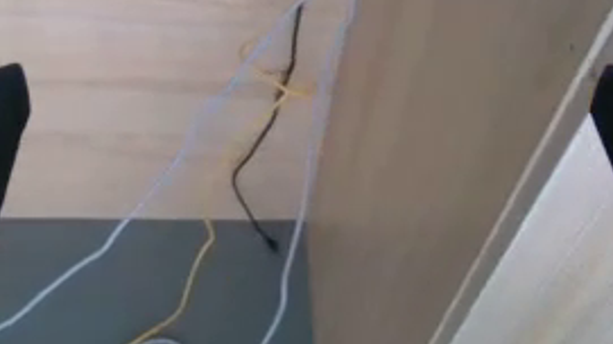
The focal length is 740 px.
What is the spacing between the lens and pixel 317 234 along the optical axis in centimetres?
112.9

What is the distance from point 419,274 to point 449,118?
5.91 inches

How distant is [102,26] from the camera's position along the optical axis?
923 mm

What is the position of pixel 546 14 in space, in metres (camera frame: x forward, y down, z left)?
(0.434, -0.090, -0.138)

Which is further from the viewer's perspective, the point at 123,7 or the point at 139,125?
the point at 139,125

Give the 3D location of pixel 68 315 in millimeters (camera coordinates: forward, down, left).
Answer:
(1110, 217, 358)

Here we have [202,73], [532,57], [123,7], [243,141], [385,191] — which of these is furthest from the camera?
[243,141]

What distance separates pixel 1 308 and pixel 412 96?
752 millimetres

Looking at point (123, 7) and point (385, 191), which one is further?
point (123, 7)

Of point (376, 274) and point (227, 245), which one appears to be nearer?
point (376, 274)

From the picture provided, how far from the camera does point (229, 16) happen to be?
0.92 m

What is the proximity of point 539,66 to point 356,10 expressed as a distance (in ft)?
1.61

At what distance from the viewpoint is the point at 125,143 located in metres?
1.09

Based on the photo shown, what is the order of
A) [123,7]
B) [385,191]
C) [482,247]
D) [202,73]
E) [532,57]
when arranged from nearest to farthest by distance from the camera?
[532,57], [482,247], [385,191], [123,7], [202,73]

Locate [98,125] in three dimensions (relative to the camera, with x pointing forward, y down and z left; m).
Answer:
(1.060, -0.064, 0.303)

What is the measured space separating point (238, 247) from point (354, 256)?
0.34m

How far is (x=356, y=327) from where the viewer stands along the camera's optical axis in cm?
89.1

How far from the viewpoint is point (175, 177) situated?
1.16m

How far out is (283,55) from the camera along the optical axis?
974 mm

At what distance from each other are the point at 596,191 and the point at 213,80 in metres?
0.64

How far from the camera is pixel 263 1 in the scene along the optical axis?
0.91m

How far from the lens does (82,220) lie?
3.937 feet

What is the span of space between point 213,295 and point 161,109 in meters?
0.31
